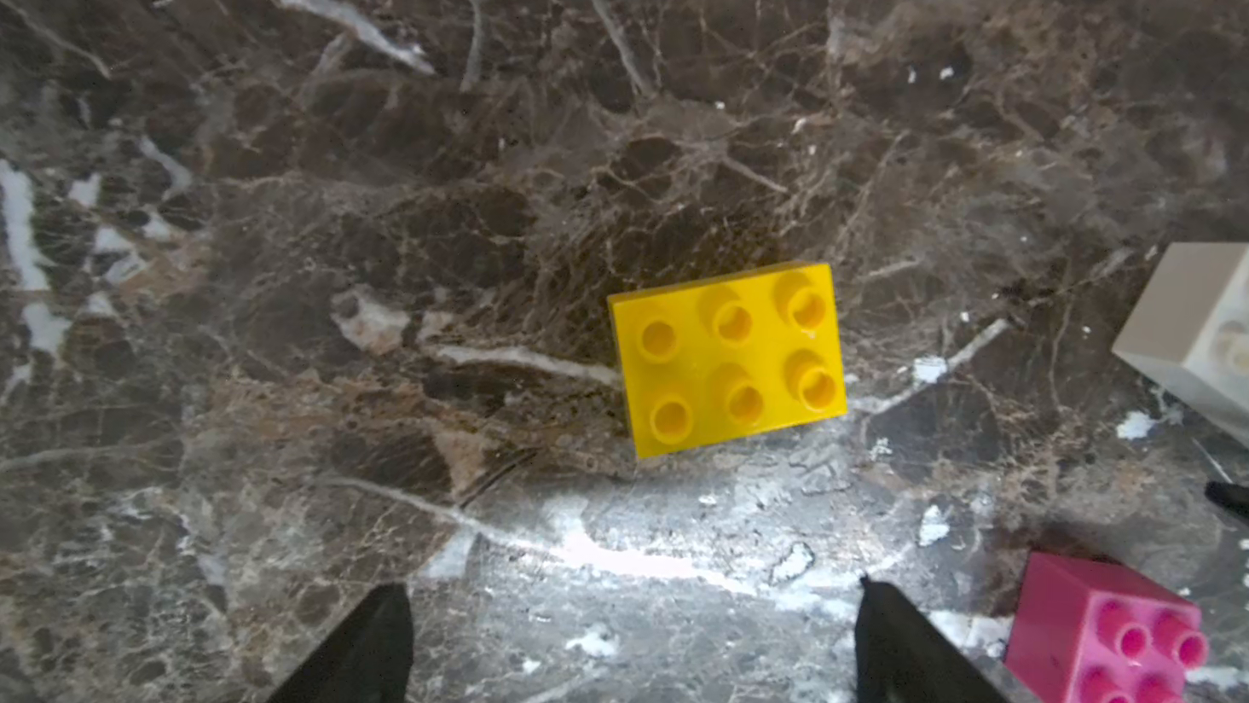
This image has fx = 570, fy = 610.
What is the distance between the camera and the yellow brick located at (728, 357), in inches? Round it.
Looks like 5 inches.

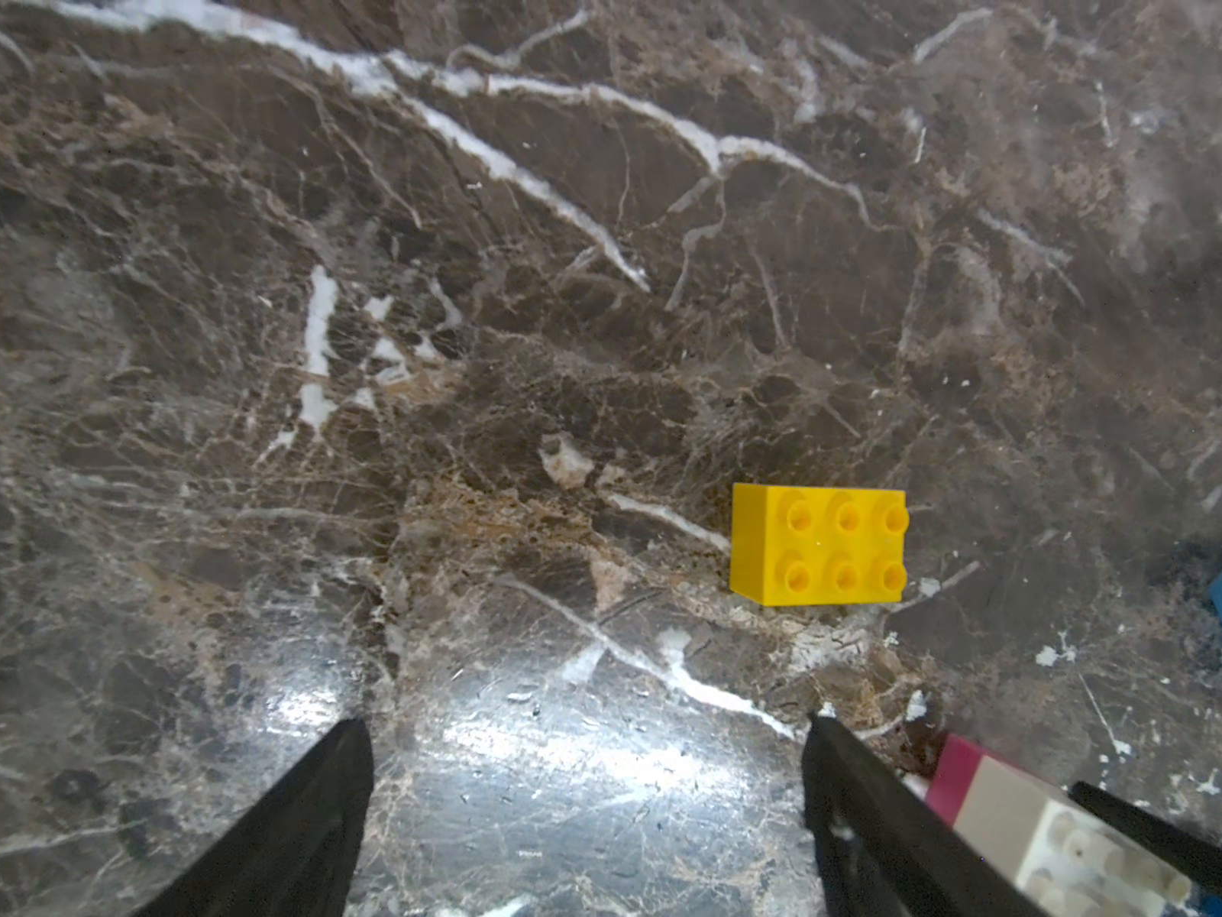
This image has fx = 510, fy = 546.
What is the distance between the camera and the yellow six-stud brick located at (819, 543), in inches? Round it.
Looks like 6 inches.

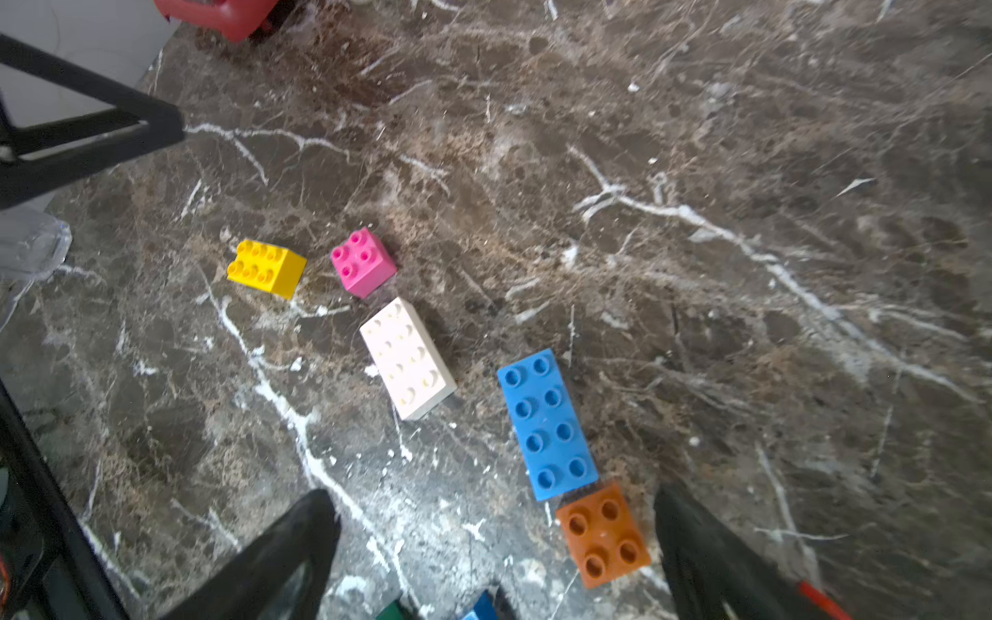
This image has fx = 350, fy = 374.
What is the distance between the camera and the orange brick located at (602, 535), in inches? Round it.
Looks like 6 inches.

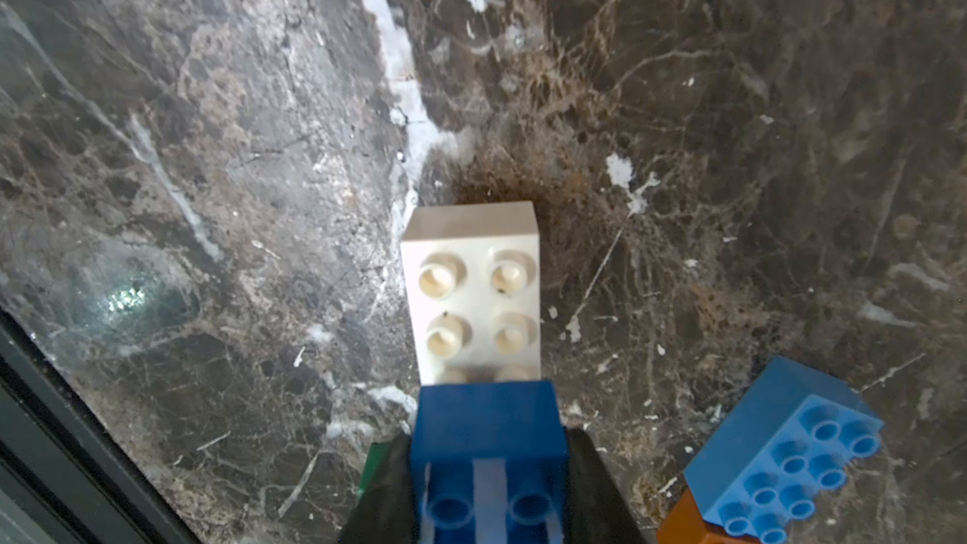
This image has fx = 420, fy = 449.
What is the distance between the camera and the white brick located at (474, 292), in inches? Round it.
Looks like 4 inches.

